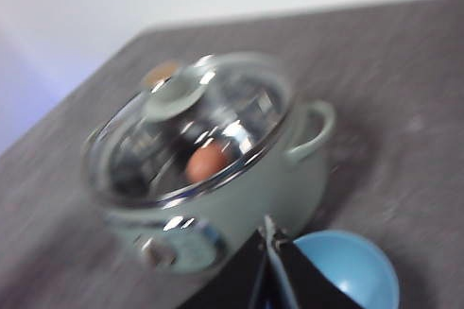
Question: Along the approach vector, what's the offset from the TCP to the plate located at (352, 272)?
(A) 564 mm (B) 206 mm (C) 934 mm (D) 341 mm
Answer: B

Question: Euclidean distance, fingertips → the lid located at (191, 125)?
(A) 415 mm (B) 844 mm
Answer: A

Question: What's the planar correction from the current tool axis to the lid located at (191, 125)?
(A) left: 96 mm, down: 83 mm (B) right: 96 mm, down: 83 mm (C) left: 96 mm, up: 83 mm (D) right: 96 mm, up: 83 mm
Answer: A

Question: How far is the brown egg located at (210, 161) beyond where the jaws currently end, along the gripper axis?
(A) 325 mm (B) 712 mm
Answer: A

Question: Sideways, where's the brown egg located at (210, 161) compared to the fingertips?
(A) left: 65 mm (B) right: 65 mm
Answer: A

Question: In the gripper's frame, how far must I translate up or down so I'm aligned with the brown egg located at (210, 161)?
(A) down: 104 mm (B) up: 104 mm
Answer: A

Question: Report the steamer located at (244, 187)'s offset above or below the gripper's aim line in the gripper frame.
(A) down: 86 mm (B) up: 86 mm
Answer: A

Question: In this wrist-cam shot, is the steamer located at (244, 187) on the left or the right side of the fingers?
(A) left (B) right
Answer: A

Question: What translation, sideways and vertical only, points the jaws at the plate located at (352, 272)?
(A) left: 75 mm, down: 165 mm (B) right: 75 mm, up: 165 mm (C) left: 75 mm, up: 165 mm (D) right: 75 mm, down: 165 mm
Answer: D

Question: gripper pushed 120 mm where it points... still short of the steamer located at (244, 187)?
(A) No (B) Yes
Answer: B

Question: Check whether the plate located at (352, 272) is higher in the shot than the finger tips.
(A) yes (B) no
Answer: B

